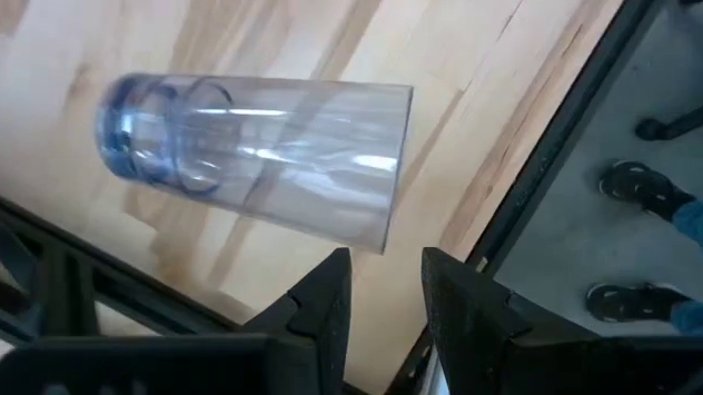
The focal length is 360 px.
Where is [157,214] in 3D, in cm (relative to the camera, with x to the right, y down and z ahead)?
(-12.8, 1.1, 23.8)

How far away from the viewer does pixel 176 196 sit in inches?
9.26

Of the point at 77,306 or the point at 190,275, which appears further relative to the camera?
the point at 190,275

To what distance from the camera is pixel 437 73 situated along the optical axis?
22.1 cm

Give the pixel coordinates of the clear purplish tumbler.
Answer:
[250,155]

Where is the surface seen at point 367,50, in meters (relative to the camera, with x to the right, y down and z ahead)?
(0.010, -0.090, 0.221)

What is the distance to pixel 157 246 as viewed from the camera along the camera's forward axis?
24.0 cm

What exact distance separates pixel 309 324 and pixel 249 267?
7.47 inches

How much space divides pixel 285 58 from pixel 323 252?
12.5 cm

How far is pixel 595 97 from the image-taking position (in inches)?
8.54

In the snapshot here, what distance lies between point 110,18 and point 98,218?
5.04 inches

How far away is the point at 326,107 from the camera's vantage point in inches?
8.54

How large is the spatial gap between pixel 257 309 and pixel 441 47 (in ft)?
0.678

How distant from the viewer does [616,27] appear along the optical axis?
21.2 centimetres

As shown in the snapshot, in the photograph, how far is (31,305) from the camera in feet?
0.714

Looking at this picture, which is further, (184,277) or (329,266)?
(184,277)

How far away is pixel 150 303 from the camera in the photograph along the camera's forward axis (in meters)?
0.229
